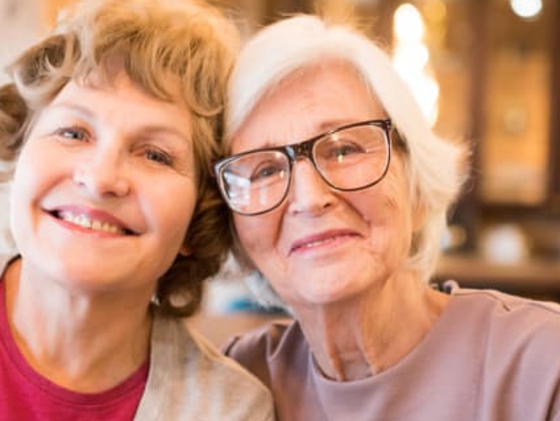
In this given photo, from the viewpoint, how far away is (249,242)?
4.62 ft

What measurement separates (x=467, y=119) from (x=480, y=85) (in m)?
0.22

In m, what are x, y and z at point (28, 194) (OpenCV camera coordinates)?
(-0.34, -0.02, 1.28)

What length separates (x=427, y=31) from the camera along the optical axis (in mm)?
6076

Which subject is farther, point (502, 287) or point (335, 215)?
point (502, 287)

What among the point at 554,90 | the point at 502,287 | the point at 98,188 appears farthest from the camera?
the point at 554,90

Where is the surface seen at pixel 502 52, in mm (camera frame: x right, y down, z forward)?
(1334, -955, 6085)

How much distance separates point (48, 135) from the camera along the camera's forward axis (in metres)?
1.32

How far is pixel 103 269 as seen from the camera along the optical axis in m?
1.26

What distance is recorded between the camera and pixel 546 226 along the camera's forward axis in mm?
6292

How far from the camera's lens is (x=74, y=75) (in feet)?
4.39

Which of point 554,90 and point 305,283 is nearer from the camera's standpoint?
point 305,283

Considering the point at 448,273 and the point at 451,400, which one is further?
the point at 448,273

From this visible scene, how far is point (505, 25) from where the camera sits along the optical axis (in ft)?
19.9

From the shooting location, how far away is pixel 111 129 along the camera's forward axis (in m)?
1.29

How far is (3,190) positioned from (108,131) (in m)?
0.45

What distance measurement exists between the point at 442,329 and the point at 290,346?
0.28 meters

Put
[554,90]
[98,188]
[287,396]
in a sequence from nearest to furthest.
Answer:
[98,188] → [287,396] → [554,90]

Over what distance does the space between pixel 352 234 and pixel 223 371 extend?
30 centimetres

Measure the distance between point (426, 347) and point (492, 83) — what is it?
16.0 feet

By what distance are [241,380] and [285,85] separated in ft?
1.45

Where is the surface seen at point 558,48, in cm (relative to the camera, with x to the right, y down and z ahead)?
(163, -96, 599)

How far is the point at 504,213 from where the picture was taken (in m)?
6.21
